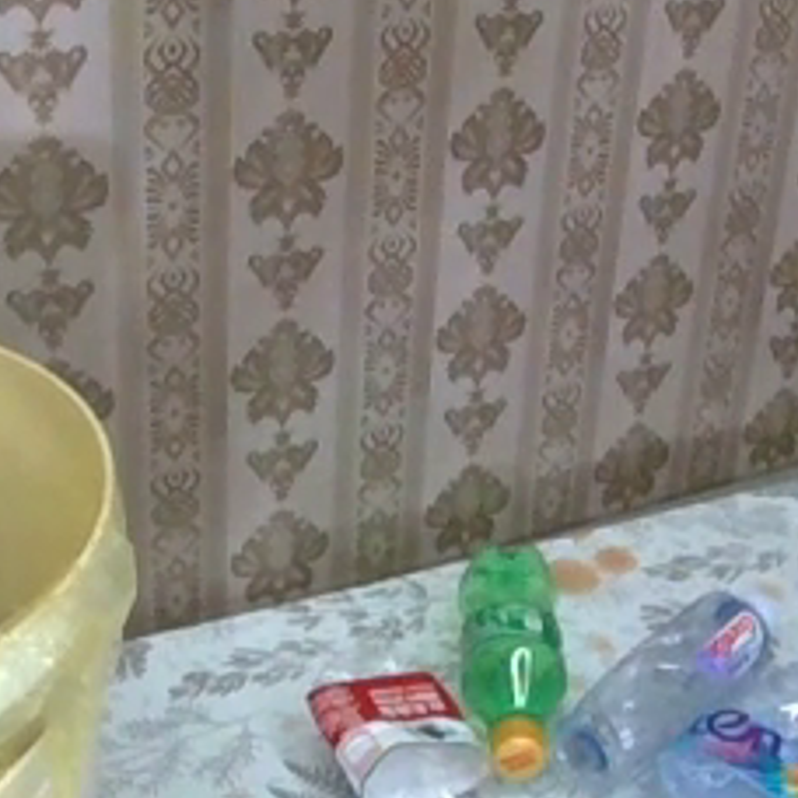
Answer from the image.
**Quick one: the bottle @ (691, 666) wider than 70 mm? (Y/N)**
N

**Which side of the image should the bottle @ (691, 666) move toward to become horizontally centred?**
Left

